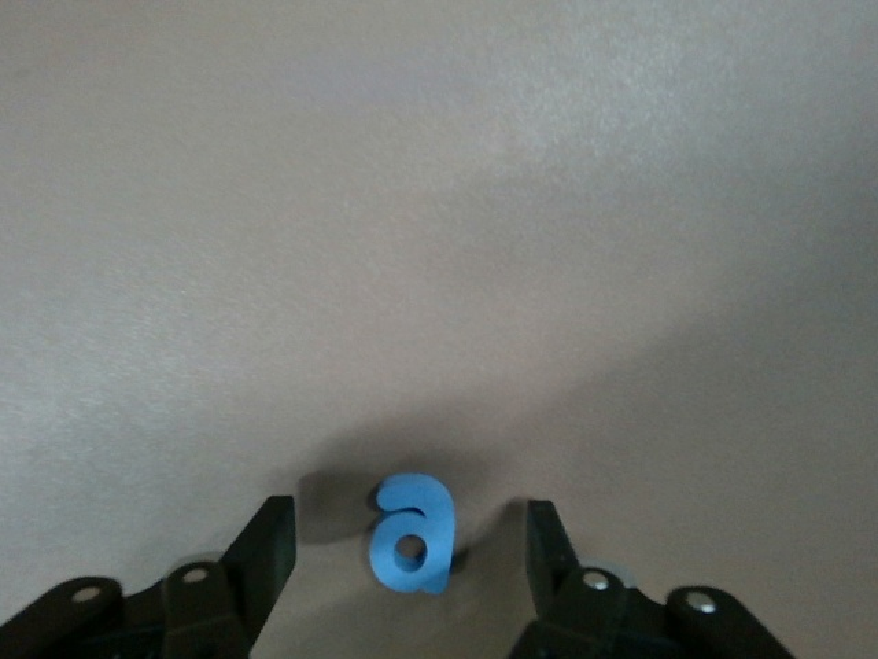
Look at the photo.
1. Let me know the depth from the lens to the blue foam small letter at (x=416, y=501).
about 150 millimetres
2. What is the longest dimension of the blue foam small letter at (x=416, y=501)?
about 34 millimetres
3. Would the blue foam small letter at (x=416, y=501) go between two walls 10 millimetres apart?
no
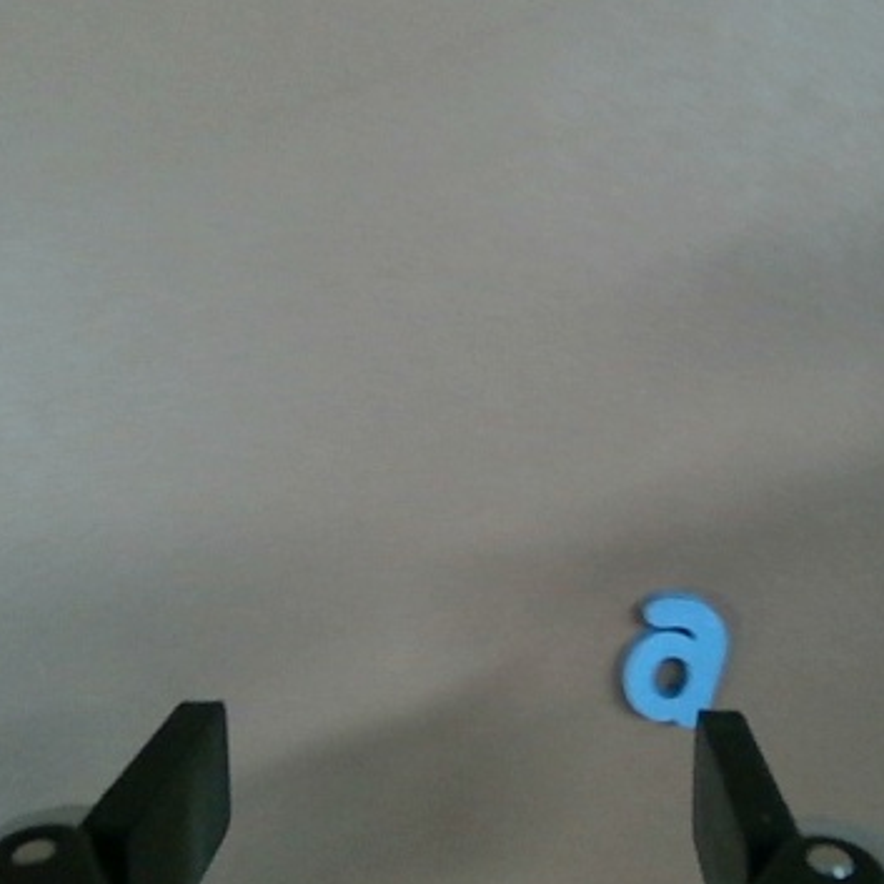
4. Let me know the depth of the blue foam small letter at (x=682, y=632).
about 252 millimetres
